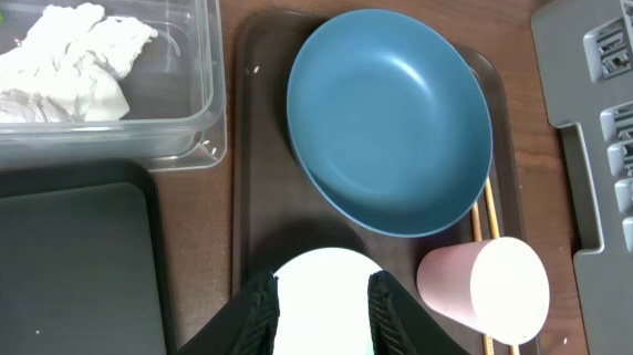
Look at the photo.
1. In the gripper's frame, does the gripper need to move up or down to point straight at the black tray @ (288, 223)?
Down
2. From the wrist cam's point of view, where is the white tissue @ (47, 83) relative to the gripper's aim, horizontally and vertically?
Left: 18.5cm; up: 1.4cm
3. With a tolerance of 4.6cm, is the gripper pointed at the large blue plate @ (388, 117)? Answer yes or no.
No
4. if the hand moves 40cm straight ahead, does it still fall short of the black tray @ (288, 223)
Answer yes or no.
No
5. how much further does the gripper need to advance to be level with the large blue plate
27.1cm
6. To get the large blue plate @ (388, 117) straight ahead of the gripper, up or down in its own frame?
Down
